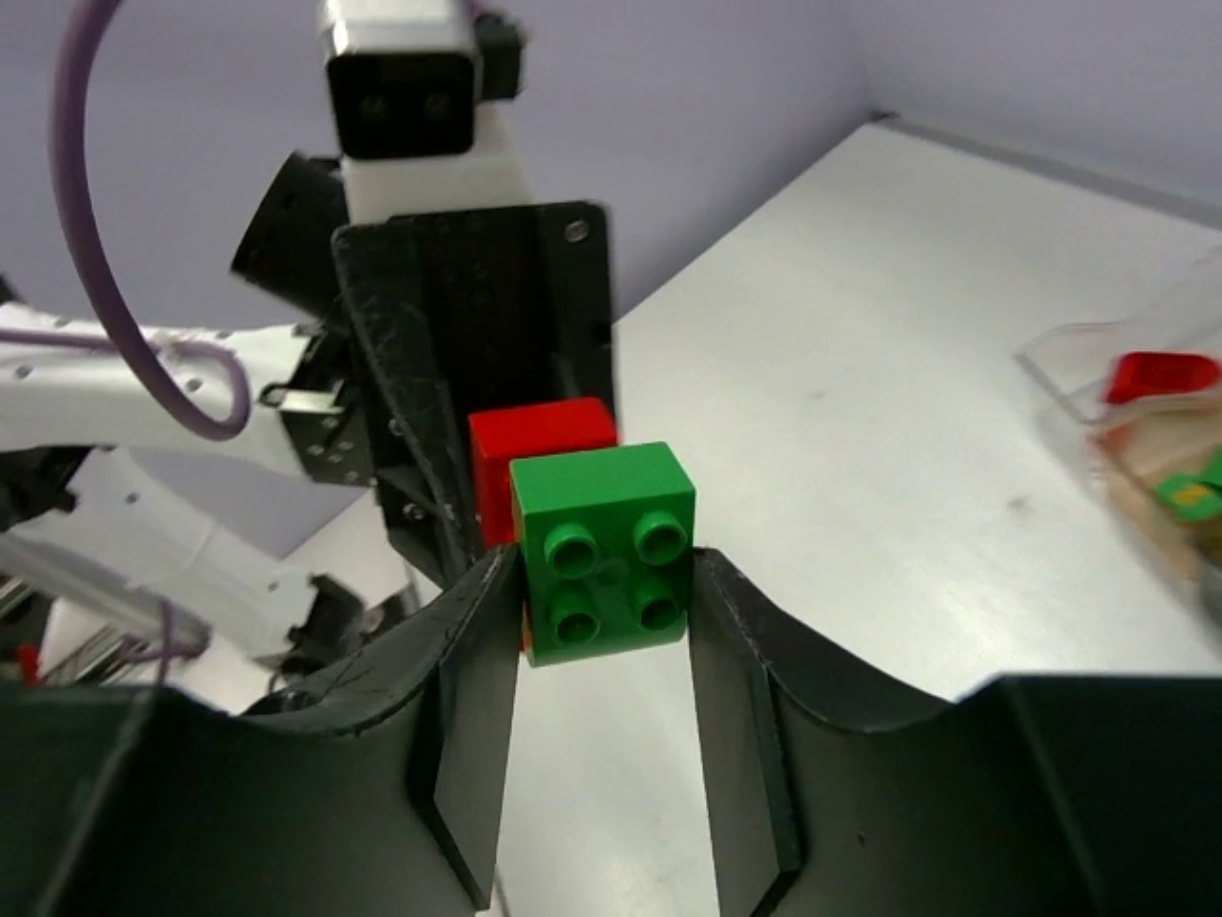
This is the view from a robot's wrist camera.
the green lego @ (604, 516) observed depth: 13.2 cm
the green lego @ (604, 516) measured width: 3.0 cm
